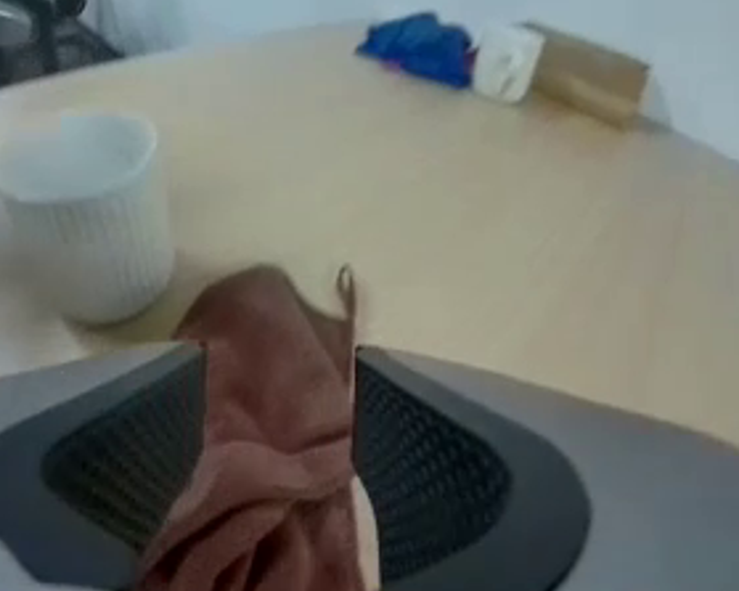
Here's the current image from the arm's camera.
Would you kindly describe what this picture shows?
A gripper with dark textured fingers holds a reddish-brown cloth over a light wooden table, with a white ribbed cup on the left and a few small items, including a blue one, at the far edge.
quick q: the surface at (70,35) under 40 inches from the cam?
No.
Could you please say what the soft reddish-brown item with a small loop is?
A cloth or towel
Quick one: how much further out is the small cardboard box at (586,78) than the mug at (88,215) (inches)?
Roughly 14.5 inches.
Ranking the surface at (184,279) and the point at (419,46) by distance from the camera, which comes out farther?
The point at (419,46).
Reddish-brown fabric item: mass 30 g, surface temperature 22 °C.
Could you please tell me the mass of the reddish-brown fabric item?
30 g
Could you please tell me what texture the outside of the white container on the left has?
Vertical ribs
